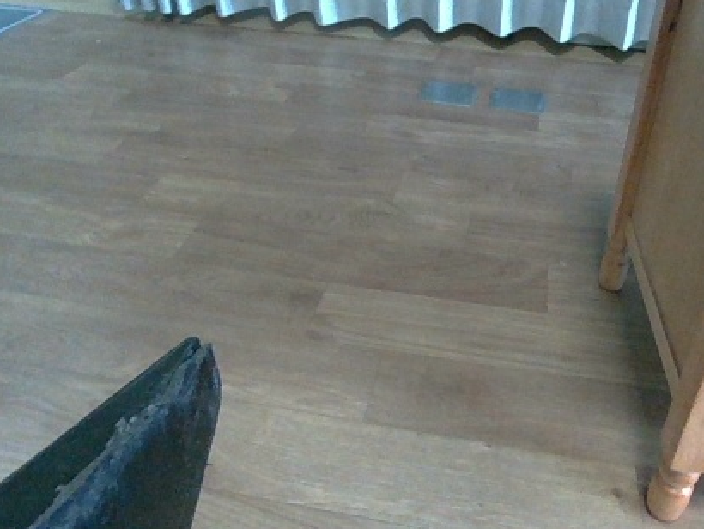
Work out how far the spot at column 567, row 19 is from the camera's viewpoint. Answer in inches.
about 66.1 in
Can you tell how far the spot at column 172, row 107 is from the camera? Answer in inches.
about 56.6 in
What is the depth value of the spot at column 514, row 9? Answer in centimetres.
about 169.9 cm
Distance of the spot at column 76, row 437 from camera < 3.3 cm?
no
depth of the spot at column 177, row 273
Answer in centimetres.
about 99.4 cm
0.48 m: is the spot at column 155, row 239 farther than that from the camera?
yes
